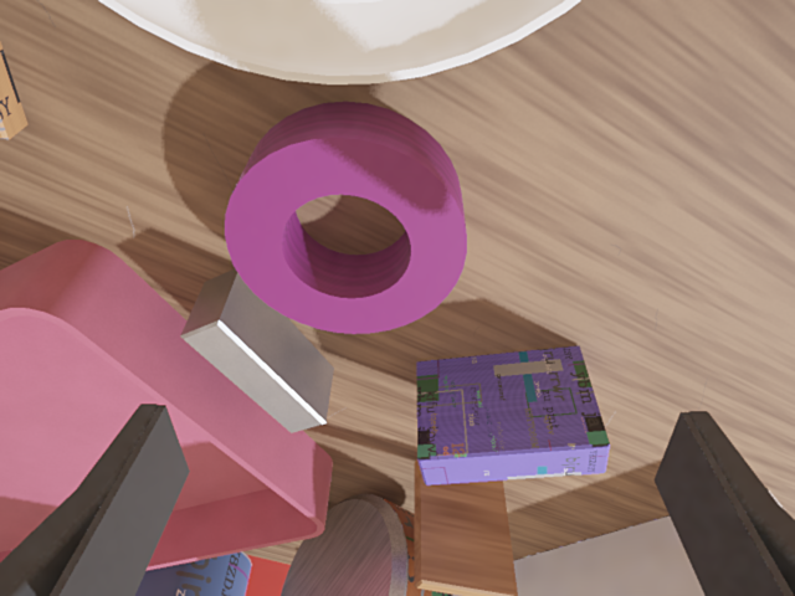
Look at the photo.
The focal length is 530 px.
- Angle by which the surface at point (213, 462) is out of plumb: 90°
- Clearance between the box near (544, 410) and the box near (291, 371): 30 millimeters
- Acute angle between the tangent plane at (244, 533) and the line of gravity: 0°
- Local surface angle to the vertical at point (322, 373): 0°
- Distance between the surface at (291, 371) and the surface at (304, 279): 38 millimeters
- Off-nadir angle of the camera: 43°
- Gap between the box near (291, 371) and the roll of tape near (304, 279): 11 millimeters
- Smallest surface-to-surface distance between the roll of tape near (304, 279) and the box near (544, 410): 36 millimeters
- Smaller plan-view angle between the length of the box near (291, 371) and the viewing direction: 29°
